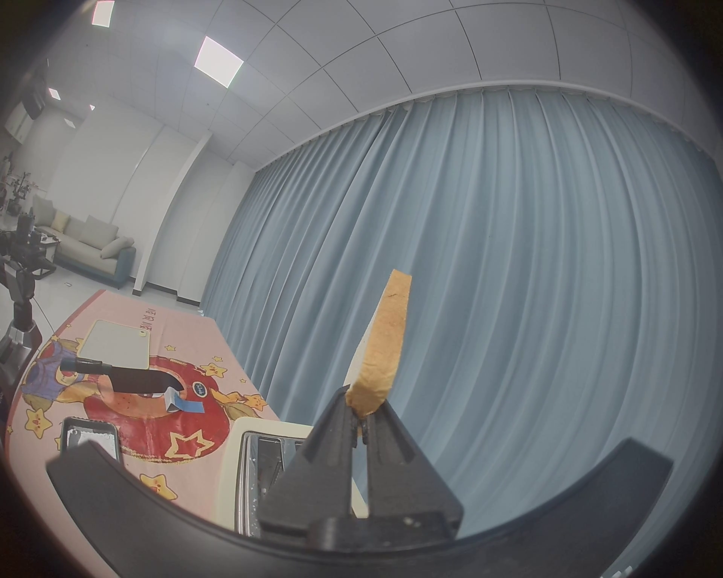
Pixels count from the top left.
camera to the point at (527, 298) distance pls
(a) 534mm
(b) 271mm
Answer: (a) 534mm
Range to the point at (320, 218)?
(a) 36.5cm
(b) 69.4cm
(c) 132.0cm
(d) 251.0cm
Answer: (c) 132.0cm
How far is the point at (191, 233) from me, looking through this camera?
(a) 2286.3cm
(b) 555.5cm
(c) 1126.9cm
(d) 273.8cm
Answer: (d) 273.8cm
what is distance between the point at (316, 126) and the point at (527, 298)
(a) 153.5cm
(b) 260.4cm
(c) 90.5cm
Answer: (b) 260.4cm
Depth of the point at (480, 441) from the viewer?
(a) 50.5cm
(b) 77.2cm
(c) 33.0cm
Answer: (a) 50.5cm
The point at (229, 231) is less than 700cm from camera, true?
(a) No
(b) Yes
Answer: (b) Yes
